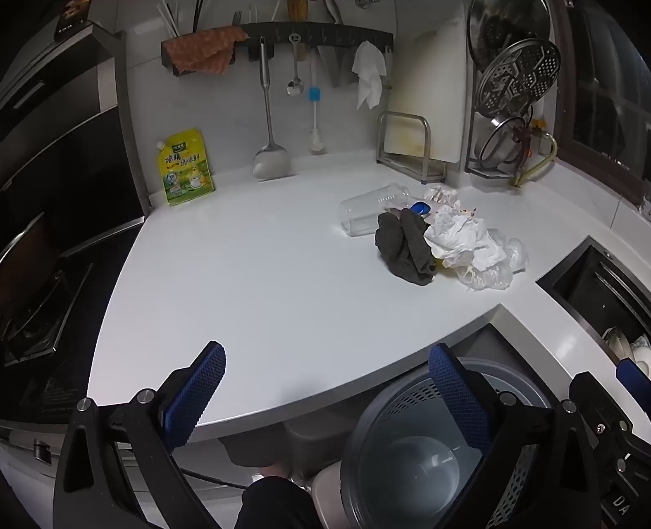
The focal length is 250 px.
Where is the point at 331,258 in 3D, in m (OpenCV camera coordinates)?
(0.008, -0.007, 0.332)

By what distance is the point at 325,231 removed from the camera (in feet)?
1.277

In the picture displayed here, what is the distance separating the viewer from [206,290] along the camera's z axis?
0.289 metres

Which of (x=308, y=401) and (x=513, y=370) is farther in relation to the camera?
(x=513, y=370)

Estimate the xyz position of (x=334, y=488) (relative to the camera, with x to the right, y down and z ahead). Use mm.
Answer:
(15, 400, 321)

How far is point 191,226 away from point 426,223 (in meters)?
0.413

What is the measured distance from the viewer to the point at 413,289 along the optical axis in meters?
0.278

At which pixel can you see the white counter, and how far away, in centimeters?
[253,286], 29.3 centimeters

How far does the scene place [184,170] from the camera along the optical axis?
1.735 feet

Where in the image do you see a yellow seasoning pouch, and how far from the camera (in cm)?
(185,168), 52.9 cm

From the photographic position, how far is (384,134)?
26.28 inches

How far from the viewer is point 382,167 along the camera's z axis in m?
0.686

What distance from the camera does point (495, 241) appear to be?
279 millimetres

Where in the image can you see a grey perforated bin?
(414, 451)

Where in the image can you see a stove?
(30,310)

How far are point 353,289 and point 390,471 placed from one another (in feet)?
1.151

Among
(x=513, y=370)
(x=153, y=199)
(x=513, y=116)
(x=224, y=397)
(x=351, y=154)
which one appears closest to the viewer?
(x=224, y=397)

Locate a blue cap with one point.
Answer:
(420,208)

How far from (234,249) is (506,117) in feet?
2.105

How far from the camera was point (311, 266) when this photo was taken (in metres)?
0.320

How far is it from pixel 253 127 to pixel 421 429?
0.747 meters

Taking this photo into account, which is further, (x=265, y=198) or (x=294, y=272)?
(x=265, y=198)

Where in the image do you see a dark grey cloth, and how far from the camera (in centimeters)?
[404,249], 29.1 centimeters
